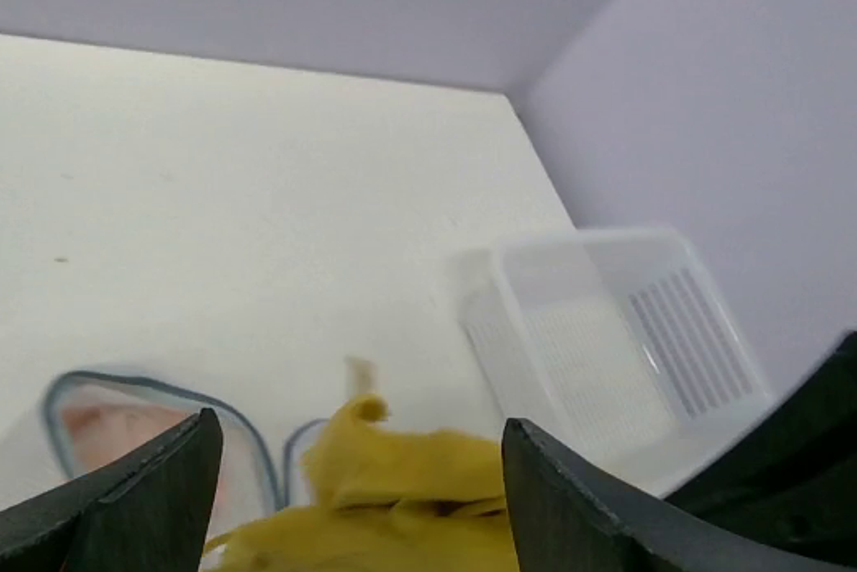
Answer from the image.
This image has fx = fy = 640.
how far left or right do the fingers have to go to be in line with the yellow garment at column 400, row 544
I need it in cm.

1.1 cm right

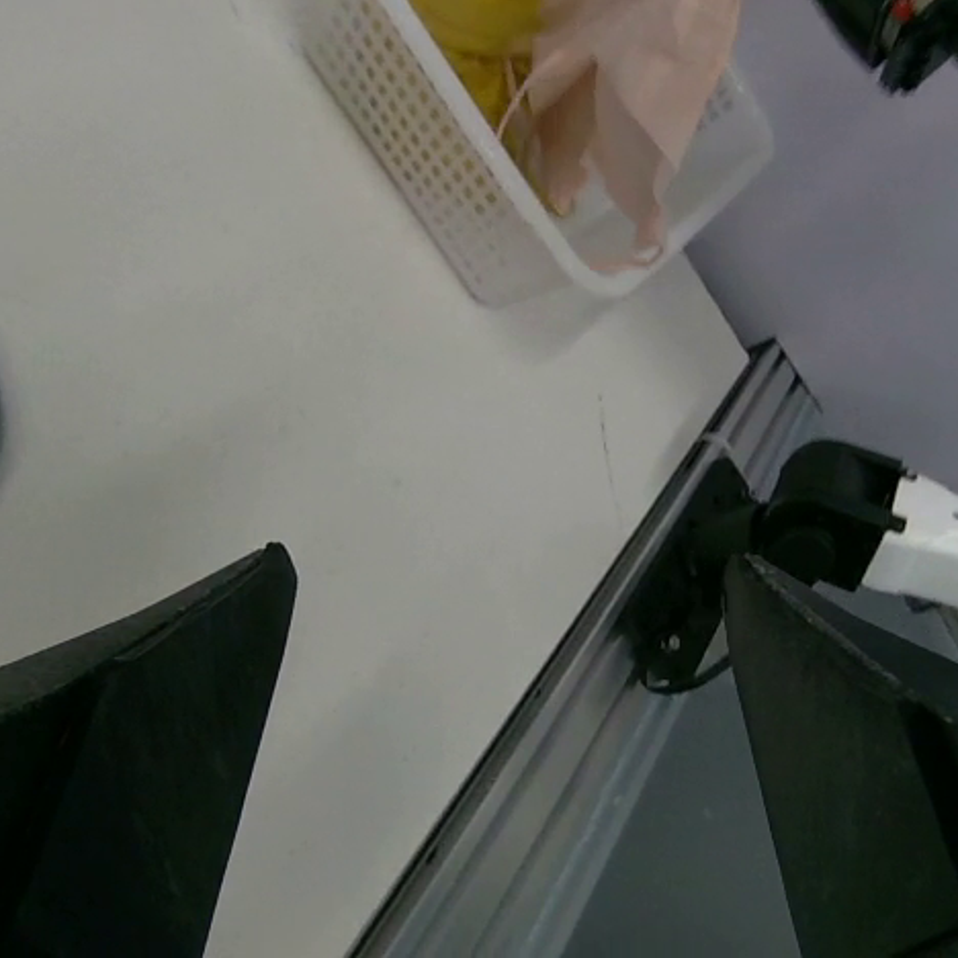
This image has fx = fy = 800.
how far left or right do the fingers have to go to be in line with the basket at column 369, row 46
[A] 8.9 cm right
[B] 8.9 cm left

[B] 8.9 cm left

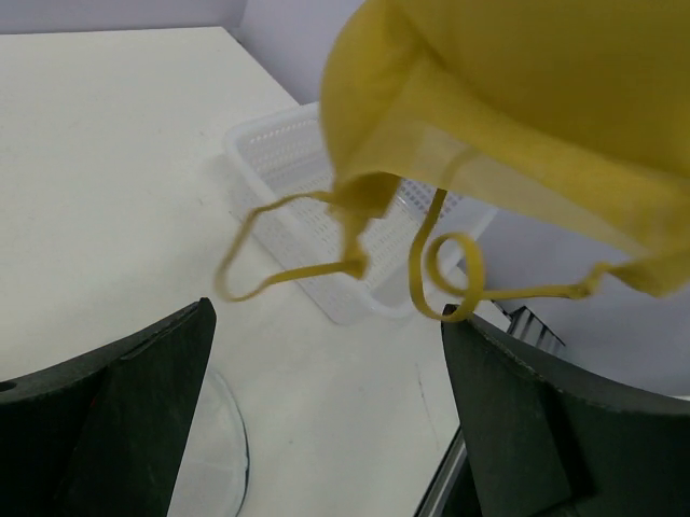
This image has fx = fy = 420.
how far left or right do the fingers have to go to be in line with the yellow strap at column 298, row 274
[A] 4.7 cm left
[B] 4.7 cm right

[A] 4.7 cm left

